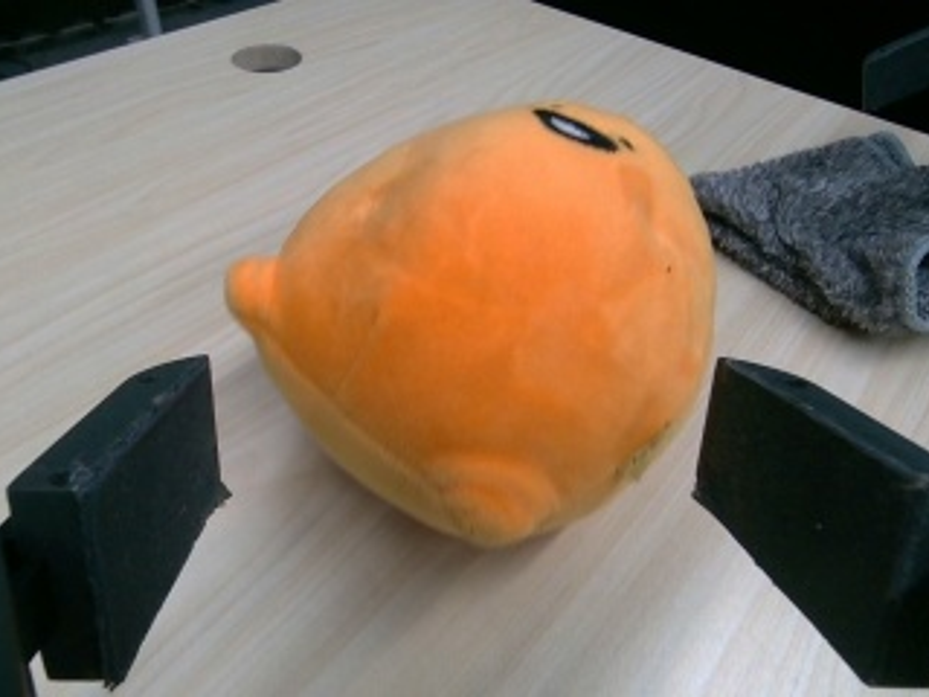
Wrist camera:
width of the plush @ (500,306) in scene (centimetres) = 10.5
